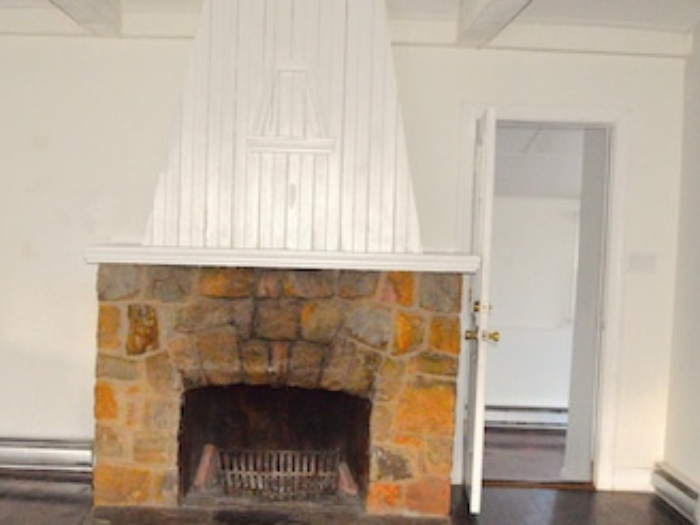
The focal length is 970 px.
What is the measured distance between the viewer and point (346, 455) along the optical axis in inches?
201

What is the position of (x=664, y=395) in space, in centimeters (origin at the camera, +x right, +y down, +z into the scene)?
(166, 71, 528)

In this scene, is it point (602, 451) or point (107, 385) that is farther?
point (602, 451)

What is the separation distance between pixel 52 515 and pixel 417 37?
2980 mm

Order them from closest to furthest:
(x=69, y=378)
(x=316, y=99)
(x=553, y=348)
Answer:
(x=316, y=99), (x=69, y=378), (x=553, y=348)

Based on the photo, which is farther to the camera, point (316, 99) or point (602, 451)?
point (602, 451)

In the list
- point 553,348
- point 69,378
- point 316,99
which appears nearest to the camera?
point 316,99

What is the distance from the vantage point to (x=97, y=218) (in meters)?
5.07

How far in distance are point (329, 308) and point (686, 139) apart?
2151 mm

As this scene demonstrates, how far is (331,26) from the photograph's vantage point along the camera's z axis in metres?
4.40

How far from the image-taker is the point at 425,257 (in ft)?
14.0

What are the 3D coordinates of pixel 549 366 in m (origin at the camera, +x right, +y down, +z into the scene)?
(1.52, 0.80, 7.59)

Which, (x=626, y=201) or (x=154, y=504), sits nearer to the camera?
(x=154, y=504)

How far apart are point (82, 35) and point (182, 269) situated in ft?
4.96

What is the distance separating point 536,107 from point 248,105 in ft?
5.51

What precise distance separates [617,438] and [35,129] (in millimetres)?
3486

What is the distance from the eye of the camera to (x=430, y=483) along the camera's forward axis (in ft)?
14.6

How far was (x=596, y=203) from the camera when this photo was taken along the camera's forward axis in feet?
18.2

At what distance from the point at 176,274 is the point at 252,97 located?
865mm

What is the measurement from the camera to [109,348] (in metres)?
4.38

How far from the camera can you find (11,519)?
423cm

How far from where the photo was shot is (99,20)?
4.69 m

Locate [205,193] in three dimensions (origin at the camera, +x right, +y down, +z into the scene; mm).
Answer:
(-642, -307, 4301)
